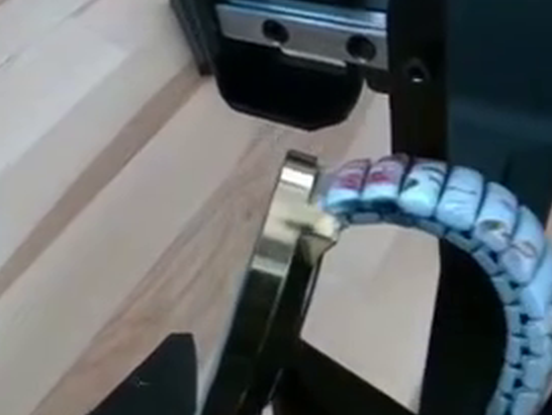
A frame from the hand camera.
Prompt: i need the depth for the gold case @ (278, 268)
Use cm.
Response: 8.8cm

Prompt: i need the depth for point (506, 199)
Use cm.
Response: 9.4cm

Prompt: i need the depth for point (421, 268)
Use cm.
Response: 35.5cm

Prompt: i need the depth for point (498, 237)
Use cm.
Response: 9.0cm

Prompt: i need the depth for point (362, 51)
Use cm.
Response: 14.6cm

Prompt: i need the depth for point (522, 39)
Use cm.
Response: 10.6cm

